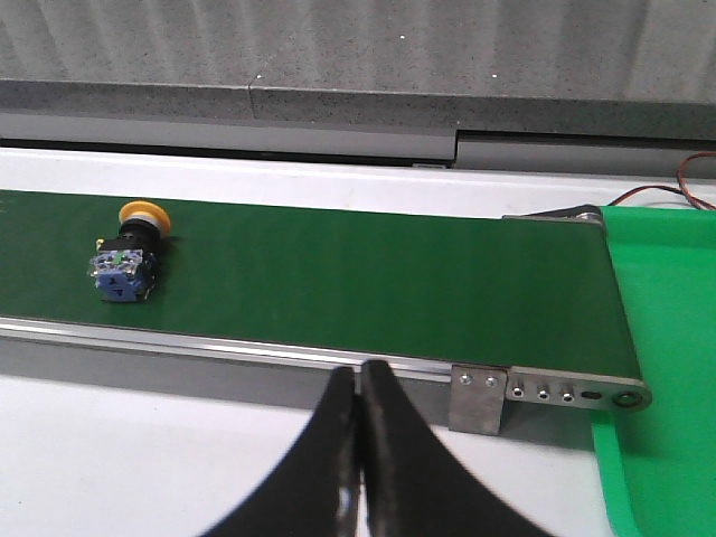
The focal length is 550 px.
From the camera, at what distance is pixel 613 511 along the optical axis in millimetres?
314

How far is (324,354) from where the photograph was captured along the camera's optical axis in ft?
1.17

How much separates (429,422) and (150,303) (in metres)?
0.21

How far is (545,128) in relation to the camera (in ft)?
1.89

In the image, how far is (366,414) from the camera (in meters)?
0.09

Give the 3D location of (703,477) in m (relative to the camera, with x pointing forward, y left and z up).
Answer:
(0.347, -0.218, -0.139)

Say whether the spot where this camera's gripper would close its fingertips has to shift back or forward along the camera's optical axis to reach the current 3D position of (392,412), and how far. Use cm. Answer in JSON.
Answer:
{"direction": "back", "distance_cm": 2.7}

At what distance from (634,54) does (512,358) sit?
465 mm

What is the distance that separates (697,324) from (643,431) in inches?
4.83

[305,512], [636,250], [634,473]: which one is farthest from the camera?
[636,250]

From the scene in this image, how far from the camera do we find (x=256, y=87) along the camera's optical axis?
602mm

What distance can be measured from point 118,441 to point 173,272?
12.5 cm

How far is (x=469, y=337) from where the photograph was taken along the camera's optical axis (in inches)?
14.02

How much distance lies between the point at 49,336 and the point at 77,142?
414 mm

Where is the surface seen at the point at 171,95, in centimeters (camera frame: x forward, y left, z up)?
(62.1, 20.5, 17.9)

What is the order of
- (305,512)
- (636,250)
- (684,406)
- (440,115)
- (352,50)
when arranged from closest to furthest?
(305,512) < (684,406) < (636,250) < (440,115) < (352,50)

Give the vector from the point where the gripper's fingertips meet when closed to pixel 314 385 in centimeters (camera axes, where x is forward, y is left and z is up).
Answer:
(30.2, 3.3, -6.7)

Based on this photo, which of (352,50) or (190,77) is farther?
(352,50)

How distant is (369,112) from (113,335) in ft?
1.16

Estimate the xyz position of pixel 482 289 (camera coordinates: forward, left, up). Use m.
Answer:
(0.388, -0.090, -0.024)

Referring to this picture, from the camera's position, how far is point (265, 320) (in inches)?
14.82

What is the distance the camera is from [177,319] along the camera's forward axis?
38.1 centimetres

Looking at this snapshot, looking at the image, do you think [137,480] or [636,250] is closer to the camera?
[137,480]

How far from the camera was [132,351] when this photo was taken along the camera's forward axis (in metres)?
0.40

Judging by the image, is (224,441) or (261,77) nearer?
(224,441)

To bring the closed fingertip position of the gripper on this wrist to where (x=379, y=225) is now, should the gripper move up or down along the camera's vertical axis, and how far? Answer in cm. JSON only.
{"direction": "up", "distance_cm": 5.6}

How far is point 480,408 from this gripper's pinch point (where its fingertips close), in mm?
267
